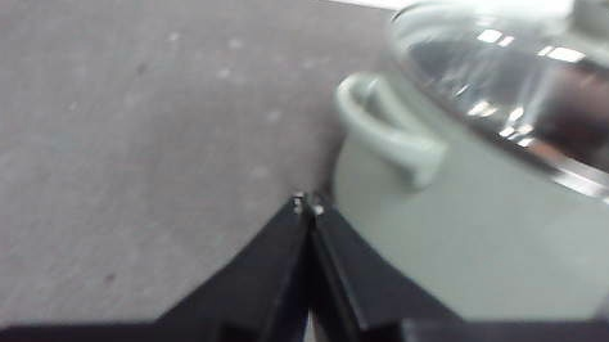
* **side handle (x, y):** (x=391, y=127)
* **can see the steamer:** YES.
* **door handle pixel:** Not in the image.
